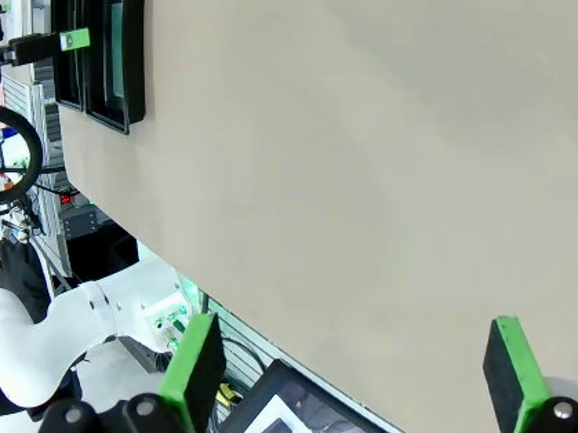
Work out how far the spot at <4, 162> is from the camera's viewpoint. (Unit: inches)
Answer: About 64.5 in.
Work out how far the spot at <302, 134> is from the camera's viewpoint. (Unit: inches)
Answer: About 14.6 in.
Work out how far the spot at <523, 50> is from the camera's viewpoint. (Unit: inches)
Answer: About 8.9 in.
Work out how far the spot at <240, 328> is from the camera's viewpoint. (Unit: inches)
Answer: About 32.0 in.
